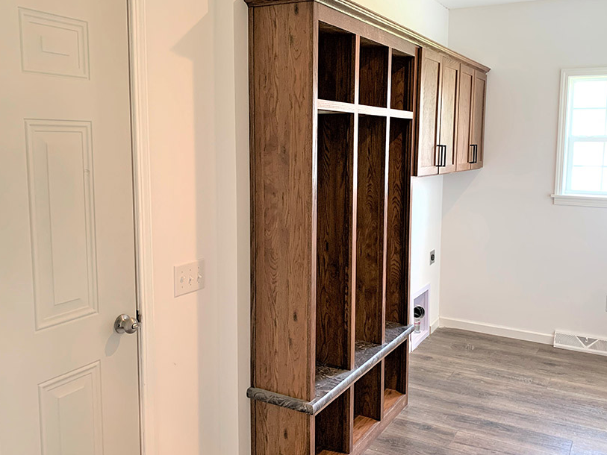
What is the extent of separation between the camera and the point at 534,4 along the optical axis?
412cm

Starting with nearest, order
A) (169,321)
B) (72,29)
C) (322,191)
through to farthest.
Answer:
(72,29) → (169,321) → (322,191)

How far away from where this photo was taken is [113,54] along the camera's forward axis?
1.84 m

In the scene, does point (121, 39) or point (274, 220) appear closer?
point (121, 39)

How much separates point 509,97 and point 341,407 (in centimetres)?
291

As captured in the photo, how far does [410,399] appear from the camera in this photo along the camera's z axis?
3.47 meters

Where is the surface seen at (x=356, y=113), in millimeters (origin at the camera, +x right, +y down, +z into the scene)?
(245, -525, 2501)

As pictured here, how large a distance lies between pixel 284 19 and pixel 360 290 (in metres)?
1.51

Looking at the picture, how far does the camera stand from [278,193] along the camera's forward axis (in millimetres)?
2283

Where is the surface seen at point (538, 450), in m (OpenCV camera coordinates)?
(1.24, 1.18, 2.87)

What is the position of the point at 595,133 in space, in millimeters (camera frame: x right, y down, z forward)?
(2248, -721, 4109)

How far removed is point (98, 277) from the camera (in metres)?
1.88

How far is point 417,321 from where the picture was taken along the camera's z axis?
440cm

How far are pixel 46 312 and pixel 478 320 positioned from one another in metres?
3.80

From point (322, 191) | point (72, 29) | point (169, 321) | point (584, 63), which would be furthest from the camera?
point (584, 63)

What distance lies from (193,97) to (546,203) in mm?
3198

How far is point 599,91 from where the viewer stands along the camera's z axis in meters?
4.06

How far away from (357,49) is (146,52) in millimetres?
951

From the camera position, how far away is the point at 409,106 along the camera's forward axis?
3093mm

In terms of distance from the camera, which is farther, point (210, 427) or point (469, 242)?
point (469, 242)

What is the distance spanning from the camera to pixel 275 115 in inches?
88.3

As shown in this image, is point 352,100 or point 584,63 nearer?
point 352,100

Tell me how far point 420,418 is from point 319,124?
1822mm
